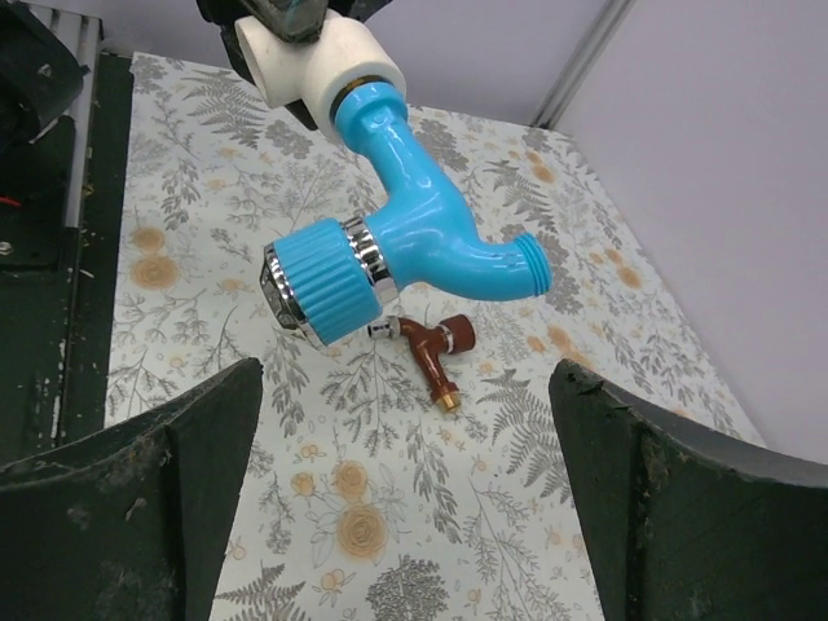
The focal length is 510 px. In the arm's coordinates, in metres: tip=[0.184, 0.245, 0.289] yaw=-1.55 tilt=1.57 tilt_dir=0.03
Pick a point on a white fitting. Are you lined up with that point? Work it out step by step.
White fitting: at (312, 71)
Spot straight below the gripper: (257, 575)
Error right in the picture: about -0.047 m (measured in the arm's xy plane; from this camera angle, the point appears right of the landing spot)
Error up in the picture: about 0.106 m
Picture right, in the arm's axes = (cos(yaw), sin(yaw)) = (cos(-1.55), sin(-1.55)) = (0.021, -1.000)
Picture up, in the arm's axes = (-sin(yaw), cos(yaw)) = (1.000, 0.021)
Move = error right * picture right + error up * picture up = -0.047 * (0.021, -1.000) + 0.106 * (1.000, 0.021) = (0.105, 0.049) m
New position = tip + move = (0.184, 0.245) + (0.105, 0.049) = (0.289, 0.294) m
Distance to move = sqrt(0.105^2 + 0.049^2) = 0.116 m
Lined up (within 0.02 m)? 0.116 >= 0.02, so no
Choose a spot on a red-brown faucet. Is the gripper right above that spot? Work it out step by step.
Red-brown faucet: at (453, 335)
Spot straight below the gripper: (257, 575)
Error right in the picture: about 0.145 m
Error up in the picture: about 0.219 m
Picture right, in the arm's axes = (cos(yaw), sin(yaw)) = (cos(-1.55), sin(-1.55)) = (0.021, -1.000)
Picture up, in the arm's axes = (-sin(yaw), cos(yaw)) = (1.000, 0.021)
Move = error right * picture right + error up * picture up = 0.145 * (0.021, -1.000) + 0.219 * (1.000, 0.021) = (0.222, -0.140) m
New position = tip + move = (0.184, 0.245) + (0.222, -0.140) = (0.406, 0.105) m
Distance to move = sqrt(0.222^2 + (-0.140)^2) = 0.262 m
Lined up (within 0.02 m)? 0.262 >= 0.02, so no
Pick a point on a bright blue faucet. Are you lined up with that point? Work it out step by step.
Bright blue faucet: at (331, 274)
Spot straight below the gripper: (257, 575)
Error right in the picture: about -0.027 m (measured in the arm's xy plane; from this camera angle, the point appears right of the landing spot)
Error up in the picture: about 0.024 m
Picture right, in the arm's axes = (cos(yaw), sin(yaw)) = (cos(-1.55), sin(-1.55)) = (0.021, -1.000)
Picture up, in the arm's axes = (-sin(yaw), cos(yaw)) = (1.000, 0.021)
Move = error right * picture right + error up * picture up = -0.027 * (0.021, -1.000) + 0.024 * (1.000, 0.021) = (0.023, 0.028) m
New position = tip + move = (0.184, 0.245) + (0.023, 0.028) = (0.207, 0.273) m
Distance to move = sqrt(0.023^2 + 0.028^2) = 0.036 m
Lined up (within 0.02 m)? 0.036 >= 0.02, so no
